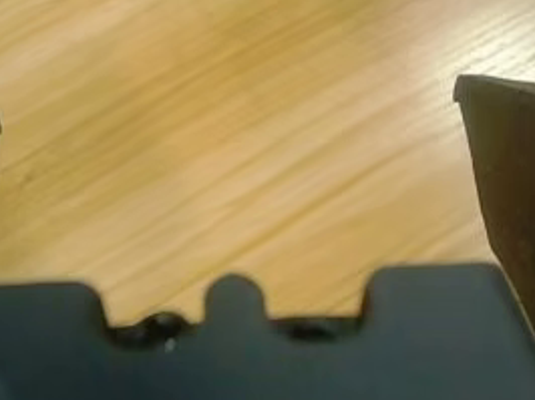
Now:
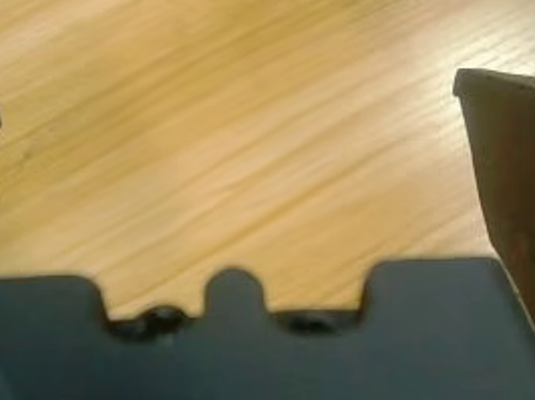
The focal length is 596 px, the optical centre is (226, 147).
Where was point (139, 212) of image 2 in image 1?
[141, 231]
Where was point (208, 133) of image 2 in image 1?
[206, 151]
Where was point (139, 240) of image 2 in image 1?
[142, 258]
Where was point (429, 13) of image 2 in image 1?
[425, 23]
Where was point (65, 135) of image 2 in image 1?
[65, 157]
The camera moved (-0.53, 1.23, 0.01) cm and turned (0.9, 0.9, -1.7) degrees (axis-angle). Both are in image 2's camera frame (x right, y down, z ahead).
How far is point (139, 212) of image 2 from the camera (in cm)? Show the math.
In image 1: (141, 231)
Lens distortion: small
Without the rotation = (141, 231) rotated by (-0.9, -0.9, 1.7) degrees = (129, 238)
Disparity in y = 238 − 212 = 26 px
Pixels from centre = 238 − 147 = 91 px
Depth = (focal length × move down − pixels from centre × move ahead) ÷ disparity = (596 × 1.23 − 91 × 0.01) ÷ 26 = (733.08 − 0.91) ÷ 26 = 732.17 ÷ 26 = 28.2 cm
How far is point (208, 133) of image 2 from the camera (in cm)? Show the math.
In image 1: (206, 151)
Lens distortion: small
Without the rotation = (206, 151) rotated by (-0.9, -0.9, 1.7) degrees = (196, 160)
Disparity in y = 160 − 133 = 27 px
Pixels from centre = 160 − 147 = 13 px
Depth = (focal length × move down − pixels from centre × move ahead) ÷ disparity = (596 × 1.23 − 13 × 0.01) ÷ 27 = (733.08 − 0.13) ÷ 27 = 732.95 ÷ 27 = 27.1 cm
